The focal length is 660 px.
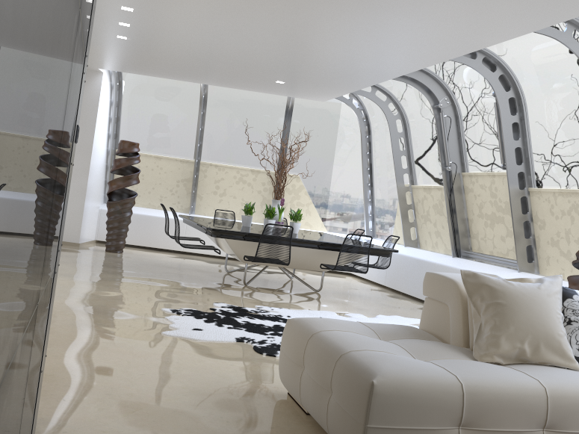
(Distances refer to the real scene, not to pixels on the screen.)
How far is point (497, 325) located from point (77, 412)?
7.24ft

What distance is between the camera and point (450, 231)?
365 inches

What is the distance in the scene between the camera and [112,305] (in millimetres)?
6305

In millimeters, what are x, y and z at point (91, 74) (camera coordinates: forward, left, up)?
(11007, 3261, 2356)

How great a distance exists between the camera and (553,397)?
123 inches

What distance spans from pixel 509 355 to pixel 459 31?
3.36 m

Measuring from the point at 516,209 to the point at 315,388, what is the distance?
5.10 m

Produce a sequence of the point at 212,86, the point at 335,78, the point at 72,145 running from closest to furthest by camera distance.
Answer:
the point at 72,145, the point at 335,78, the point at 212,86

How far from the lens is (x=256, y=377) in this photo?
4405 millimetres

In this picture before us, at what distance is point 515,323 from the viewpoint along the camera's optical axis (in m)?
3.52

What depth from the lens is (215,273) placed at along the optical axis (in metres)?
9.91

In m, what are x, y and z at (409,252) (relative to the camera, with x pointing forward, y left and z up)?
(10.24, -1.86, -0.56)

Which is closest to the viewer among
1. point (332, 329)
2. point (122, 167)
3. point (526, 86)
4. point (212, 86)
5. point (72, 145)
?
point (72, 145)

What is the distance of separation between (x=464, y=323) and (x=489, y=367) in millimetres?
614

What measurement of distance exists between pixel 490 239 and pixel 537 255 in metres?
0.98

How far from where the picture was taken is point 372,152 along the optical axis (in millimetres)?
12189

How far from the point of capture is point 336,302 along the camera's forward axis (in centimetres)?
849

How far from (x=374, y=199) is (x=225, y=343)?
7.57m

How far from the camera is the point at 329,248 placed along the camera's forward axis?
8.27 m

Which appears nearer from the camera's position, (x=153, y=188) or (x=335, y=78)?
(x=335, y=78)

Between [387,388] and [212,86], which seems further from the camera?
[212,86]

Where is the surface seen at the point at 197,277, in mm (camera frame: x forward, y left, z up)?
(9128, 1249, -823)

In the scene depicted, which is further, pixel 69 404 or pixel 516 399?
pixel 69 404
